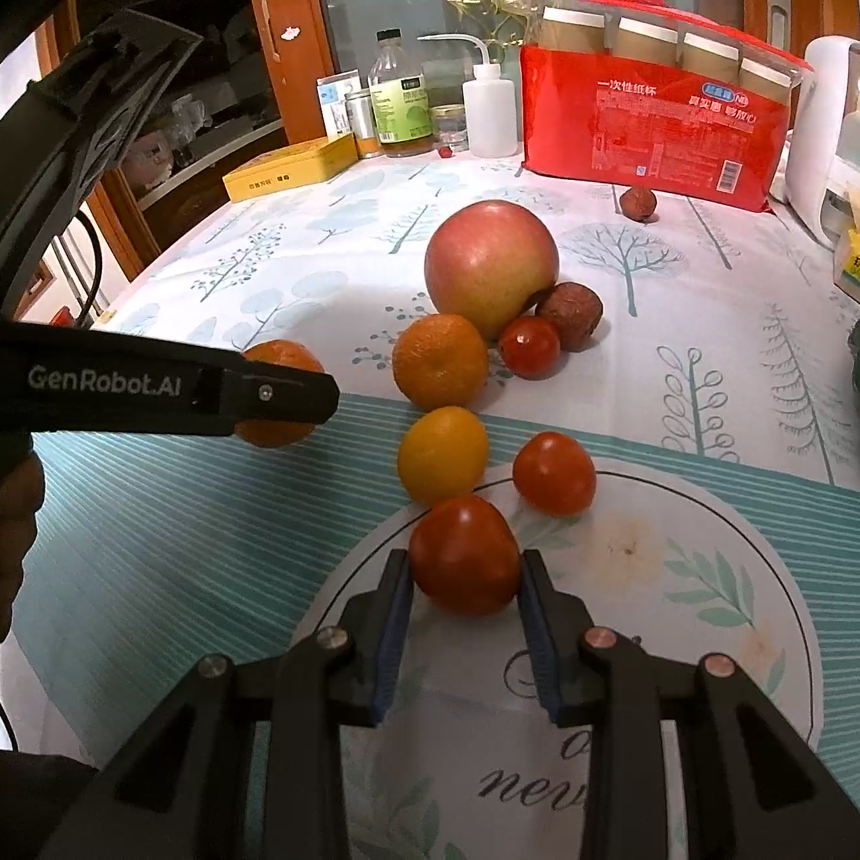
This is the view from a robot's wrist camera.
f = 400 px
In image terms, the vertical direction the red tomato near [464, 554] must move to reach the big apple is up.
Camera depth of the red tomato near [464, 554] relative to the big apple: closer.
